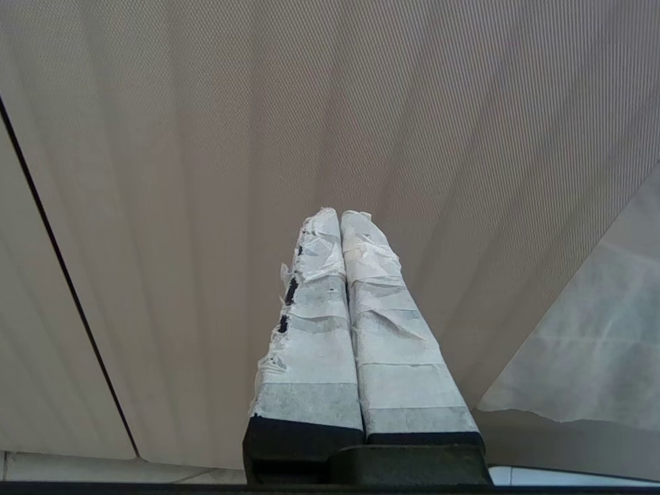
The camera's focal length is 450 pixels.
The camera is separated from the ribbed cabinet door at x=205, y=137 by 0.28 metres.
Of the point at x=243, y=110 and the point at x=478, y=218, the lower depth value goes to the point at x=243, y=110.
From the look of it, the point at x=196, y=28 is 0.24 metres from the camera.
Measured from the camera, the point at x=144, y=236 is 0.34 metres away.
Measured from the camera, the closer of the point at x=368, y=136 and the point at x=67, y=442 is the point at x=368, y=136.
